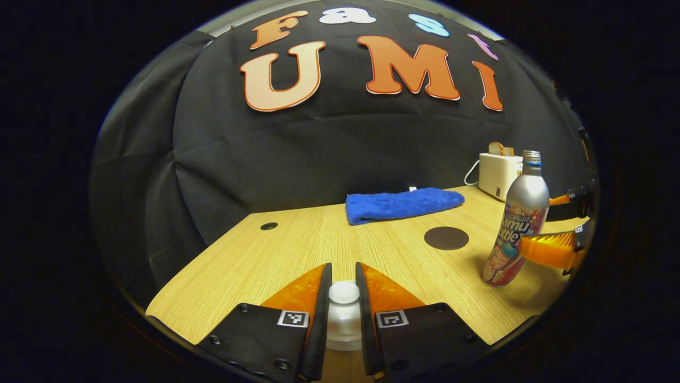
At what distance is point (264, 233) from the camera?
421 millimetres

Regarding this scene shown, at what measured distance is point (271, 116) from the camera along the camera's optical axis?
0.466 meters

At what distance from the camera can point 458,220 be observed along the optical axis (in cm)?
33.7

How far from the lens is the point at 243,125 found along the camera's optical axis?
0.464 metres

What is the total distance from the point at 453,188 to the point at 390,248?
469 millimetres

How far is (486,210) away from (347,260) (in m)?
0.410

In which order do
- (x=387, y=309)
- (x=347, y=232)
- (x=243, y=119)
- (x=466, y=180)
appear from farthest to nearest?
(x=466, y=180), (x=243, y=119), (x=347, y=232), (x=387, y=309)

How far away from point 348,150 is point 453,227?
0.397 meters

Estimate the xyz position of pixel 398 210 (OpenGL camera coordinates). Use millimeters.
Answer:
(148, -46, -415)

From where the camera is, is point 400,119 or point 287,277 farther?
point 400,119

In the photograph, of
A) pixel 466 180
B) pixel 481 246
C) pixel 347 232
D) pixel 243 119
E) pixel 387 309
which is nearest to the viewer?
pixel 387 309

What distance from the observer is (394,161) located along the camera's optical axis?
54.1 cm

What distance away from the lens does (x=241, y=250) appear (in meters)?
0.330

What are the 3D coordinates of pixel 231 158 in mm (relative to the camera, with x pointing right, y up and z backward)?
(-386, 145, -497)

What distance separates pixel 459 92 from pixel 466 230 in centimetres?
54.8

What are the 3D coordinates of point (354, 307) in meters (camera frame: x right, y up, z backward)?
(0.009, -0.082, -0.086)

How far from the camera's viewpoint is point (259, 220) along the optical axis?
20.43 inches

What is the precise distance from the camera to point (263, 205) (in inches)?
22.89

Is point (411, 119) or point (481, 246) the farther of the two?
point (411, 119)

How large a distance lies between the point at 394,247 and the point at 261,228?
0.371 meters

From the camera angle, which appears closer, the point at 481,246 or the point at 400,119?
the point at 481,246

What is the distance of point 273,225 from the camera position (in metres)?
0.471

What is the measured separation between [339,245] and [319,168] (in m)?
0.310
